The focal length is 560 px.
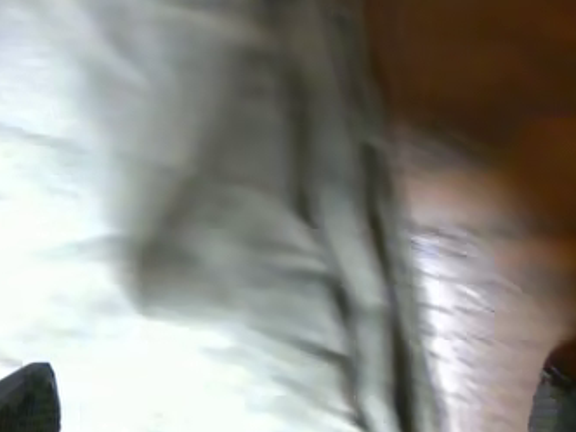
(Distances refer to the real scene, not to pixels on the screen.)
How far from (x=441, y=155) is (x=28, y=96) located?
0.08 m

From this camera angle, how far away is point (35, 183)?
122 millimetres

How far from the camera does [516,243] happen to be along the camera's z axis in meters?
0.09

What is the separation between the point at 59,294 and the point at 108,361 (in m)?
0.02

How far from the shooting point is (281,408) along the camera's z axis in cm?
11.8

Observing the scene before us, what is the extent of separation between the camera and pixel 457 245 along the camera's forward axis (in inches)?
3.66

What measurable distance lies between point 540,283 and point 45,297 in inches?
4.19

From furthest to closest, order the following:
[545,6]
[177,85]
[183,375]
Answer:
[183,375] > [177,85] > [545,6]

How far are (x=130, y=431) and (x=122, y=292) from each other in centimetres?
3.8

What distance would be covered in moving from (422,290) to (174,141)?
0.05 metres

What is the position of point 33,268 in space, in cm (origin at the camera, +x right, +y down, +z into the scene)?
(-5.9, 1.2, 13.1)

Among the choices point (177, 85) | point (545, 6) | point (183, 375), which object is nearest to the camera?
point (545, 6)

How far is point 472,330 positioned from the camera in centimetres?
9.7

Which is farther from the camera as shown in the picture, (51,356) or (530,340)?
(51,356)

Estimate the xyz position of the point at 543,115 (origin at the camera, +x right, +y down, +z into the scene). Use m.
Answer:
(0.038, -0.015, 0.082)

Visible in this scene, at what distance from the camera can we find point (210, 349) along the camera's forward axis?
4.71 inches

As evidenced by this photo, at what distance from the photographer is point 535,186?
85mm

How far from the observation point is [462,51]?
83 mm

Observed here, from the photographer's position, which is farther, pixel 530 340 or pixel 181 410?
pixel 181 410

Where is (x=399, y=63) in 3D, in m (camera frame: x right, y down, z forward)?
(0.017, -0.024, 0.086)

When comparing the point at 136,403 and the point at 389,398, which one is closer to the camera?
the point at 389,398

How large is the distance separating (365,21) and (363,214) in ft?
0.10

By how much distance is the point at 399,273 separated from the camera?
0.322ft
